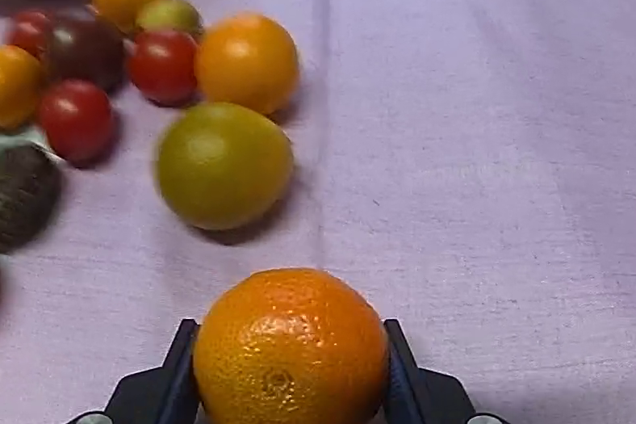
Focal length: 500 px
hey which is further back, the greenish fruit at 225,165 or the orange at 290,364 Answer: the greenish fruit
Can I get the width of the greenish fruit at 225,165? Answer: 3.9 cm
